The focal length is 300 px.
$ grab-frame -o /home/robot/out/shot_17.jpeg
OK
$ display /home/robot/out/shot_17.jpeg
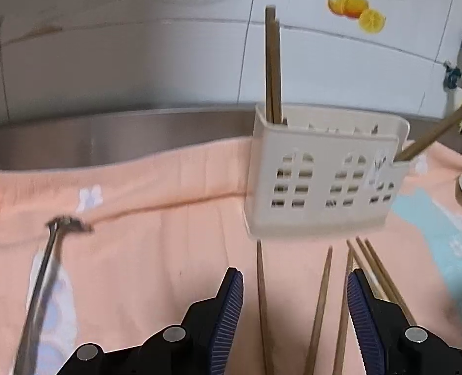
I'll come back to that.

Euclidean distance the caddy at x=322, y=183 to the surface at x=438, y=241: 218 mm
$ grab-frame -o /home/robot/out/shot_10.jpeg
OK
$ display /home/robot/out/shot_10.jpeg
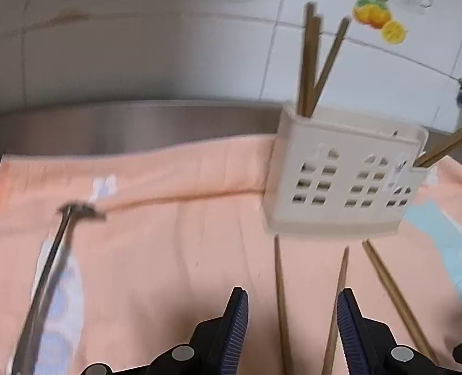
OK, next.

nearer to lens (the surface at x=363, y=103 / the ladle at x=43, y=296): The ladle at x=43, y=296
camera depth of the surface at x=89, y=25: 293 mm
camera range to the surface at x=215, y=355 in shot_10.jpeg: 76 mm
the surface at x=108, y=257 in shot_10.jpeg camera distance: 281 mm
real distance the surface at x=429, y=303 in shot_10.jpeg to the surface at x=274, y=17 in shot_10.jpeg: 387 mm
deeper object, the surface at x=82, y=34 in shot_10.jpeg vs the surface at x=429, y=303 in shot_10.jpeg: The surface at x=82, y=34 in shot_10.jpeg
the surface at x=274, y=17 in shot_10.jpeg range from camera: 327 mm
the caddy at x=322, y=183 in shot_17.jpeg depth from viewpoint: 304 mm
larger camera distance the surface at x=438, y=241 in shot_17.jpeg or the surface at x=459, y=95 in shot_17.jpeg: The surface at x=459, y=95 in shot_17.jpeg
